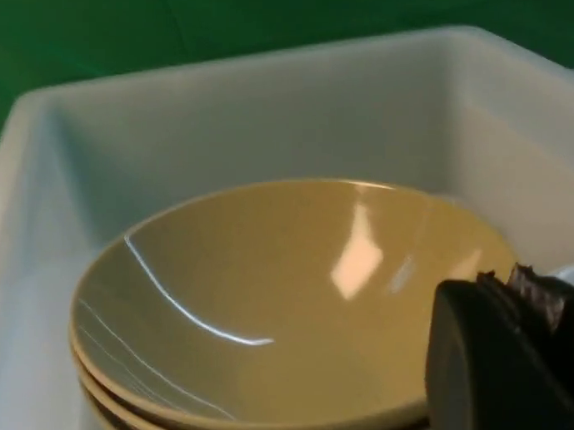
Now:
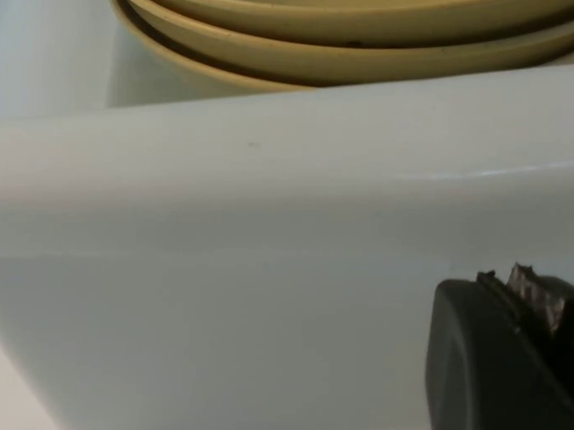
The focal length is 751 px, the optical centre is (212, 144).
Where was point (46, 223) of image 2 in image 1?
out of view
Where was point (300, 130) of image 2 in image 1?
out of view
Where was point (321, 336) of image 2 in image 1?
out of view
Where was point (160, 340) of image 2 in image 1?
out of view
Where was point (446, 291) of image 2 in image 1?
on the gripper
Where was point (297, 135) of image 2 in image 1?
out of view
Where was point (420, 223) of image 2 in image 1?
out of view
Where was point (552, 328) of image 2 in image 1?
on the gripper
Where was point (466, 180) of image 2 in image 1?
out of view
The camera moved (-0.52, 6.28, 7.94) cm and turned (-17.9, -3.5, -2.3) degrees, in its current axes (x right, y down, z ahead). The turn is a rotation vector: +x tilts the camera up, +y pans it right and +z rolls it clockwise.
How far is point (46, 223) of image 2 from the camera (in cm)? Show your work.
Match in image 1: out of view, so can't triangulate
Estimated depth ≈ 13.3 cm
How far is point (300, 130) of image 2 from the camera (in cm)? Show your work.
Match in image 1: out of view, so can't triangulate
Estimated depth ≈ 13.2 cm
